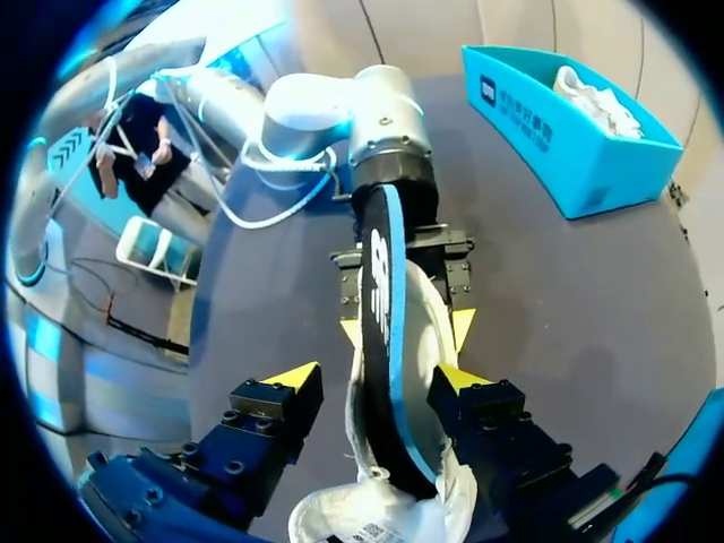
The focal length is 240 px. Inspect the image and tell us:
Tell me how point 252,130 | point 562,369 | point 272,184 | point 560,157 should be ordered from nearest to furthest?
point 562,369
point 560,157
point 252,130
point 272,184

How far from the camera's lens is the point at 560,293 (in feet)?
0.684

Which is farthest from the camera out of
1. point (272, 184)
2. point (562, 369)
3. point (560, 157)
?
point (272, 184)

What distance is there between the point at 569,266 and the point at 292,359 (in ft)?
1.160

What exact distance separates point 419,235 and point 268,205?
0.332 meters

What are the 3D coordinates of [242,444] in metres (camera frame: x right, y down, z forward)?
(-0.042, 0.051, 0.051)

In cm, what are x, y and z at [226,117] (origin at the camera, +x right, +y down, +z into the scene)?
(-23.7, -25.2, 25.1)

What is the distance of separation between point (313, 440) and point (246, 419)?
204mm

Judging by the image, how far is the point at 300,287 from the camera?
305 millimetres

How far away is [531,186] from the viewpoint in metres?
0.272

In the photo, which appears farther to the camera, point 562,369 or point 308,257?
point 308,257

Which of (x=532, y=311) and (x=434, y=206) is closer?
(x=434, y=206)

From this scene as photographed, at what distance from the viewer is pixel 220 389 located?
27.4 cm

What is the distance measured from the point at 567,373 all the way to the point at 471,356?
113 mm

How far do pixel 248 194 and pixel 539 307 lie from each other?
22.31 inches

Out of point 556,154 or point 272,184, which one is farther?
point 272,184

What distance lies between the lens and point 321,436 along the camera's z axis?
0.713ft

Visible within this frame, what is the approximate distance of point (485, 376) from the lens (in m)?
0.202

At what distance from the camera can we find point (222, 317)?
1.073 feet

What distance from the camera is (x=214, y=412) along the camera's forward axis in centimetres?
26.1

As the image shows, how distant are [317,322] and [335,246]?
0.349 feet

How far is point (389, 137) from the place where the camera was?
20.7 centimetres

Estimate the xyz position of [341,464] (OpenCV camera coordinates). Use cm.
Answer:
(-4.1, 20.2, 19.8)
